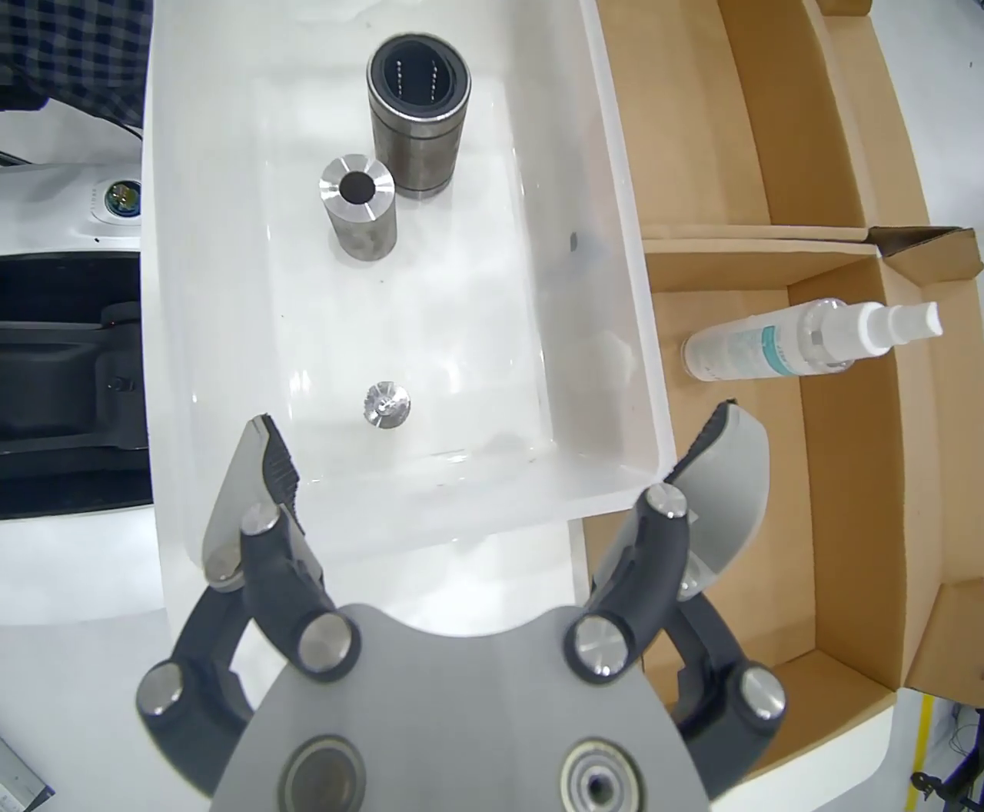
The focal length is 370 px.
What are the camera-frame x, y, z coordinates of the metal cylinder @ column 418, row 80, in centimeters? The axes are x right, y up, z backward.
-3.3, 16.3, -18.4
With axes x right, y up, z backward, give the vector in centimeters that goes from the camera to the white bottle.
17.0, 2.7, -17.2
